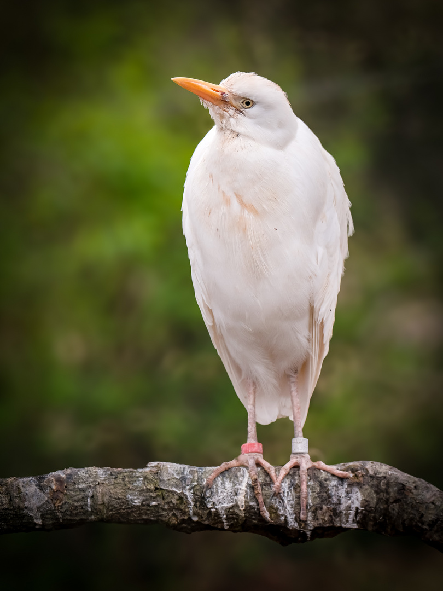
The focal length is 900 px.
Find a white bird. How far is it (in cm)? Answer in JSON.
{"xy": [264, 256], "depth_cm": 77.6}
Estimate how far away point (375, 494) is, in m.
0.76
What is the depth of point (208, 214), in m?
0.79
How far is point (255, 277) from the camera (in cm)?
78.4
